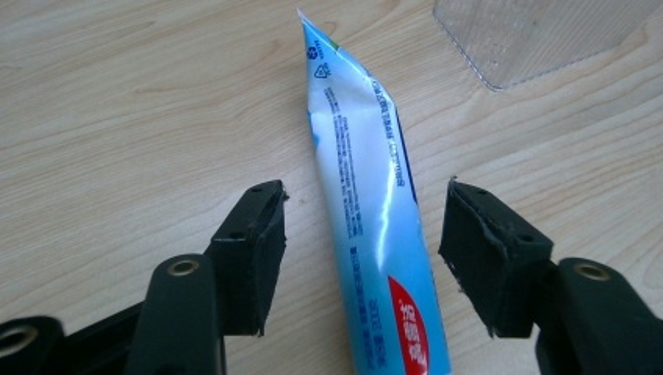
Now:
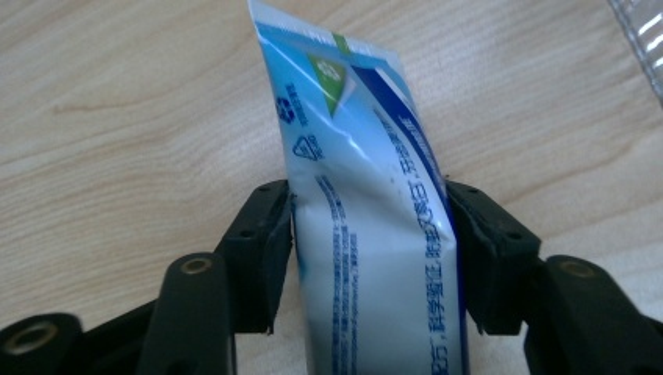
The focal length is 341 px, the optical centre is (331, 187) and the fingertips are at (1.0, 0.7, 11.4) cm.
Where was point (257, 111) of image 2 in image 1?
[277, 87]
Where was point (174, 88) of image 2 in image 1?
[224, 77]
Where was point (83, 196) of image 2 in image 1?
[155, 138]
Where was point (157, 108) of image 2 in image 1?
[212, 88]
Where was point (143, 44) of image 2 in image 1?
[202, 56]
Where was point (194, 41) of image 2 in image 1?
[237, 55]
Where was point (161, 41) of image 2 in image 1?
[215, 55]
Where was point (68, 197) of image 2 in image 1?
[143, 140]
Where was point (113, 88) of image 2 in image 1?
[181, 78]
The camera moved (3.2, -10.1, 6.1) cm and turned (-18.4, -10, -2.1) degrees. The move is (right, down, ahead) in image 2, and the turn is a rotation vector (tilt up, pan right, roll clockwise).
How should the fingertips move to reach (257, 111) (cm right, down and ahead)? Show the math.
Match in image 1: (277, 87)
Lens distortion: small
With the camera's turn undone = (277, 87) rotated by (18.4, 10, 2.1) degrees = (340, -49)
Parallax in y = -49 - 111 = -160 px
Pixels from centre = -49 - 187 = -236 px
Depth = (focal length × move down - pixels from centre × move ahead) / parallax = (341 × (-10.1) - (-236) × 6.1) / (-160) = (-3444.1 - (-1439.6)) / (-160) = -2004.5 / (-160) = 12.5 cm
Right of the camera = (x - centre x) × depth / focal length = (257 - 331) × 12.5 / 341 = -2.7 cm
Down from the camera = (y - centre y) × depth / focal length = (111 - 187) × 12.5 / 341 = -2.8 cm
From the fingertips = (right, down, depth) - fingertips = (-2.7, -2.8, 12.5) - (1.0, 0.7, 11.4) = (-3.7, -3.5, 1.1) cm
Would the fingertips close on that exact spot? no
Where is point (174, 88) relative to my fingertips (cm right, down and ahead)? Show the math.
Match in image 1: (224, 77)
Lens distortion: small
With the camera's turn undone = (224, 77) rotated by (18.4, 10, 2.1) degrees = (281, -59)
Parallax in y = -59 - 88 = -147 px
Pixels from centre = -59 - 187 = -246 px
Depth = (focal length × move down - pixels from centre × move ahead) / parallax = (341 × (-10.1) - (-246) × 6.1) / (-147) = (-3444.1 - (-1500.6)) / (-147) = -1943.5 / (-147) = 13.2 cm
Right of the camera = (x - centre x) × depth / focal length = (174 - 331) × 13.2 / 341 = -6.1 cm
Down from the camera = (y - centre y) × depth / focal length = (88 - 187) × 13.2 / 341 = -3.8 cm
From the fingertips = (right, down, depth) - fingertips = (-6.1, -3.8, 13.2) - (1.0, 0.7, 11.4) = (-7.1, -4.5, 1.8) cm
Would the fingertips close on that exact spot? no
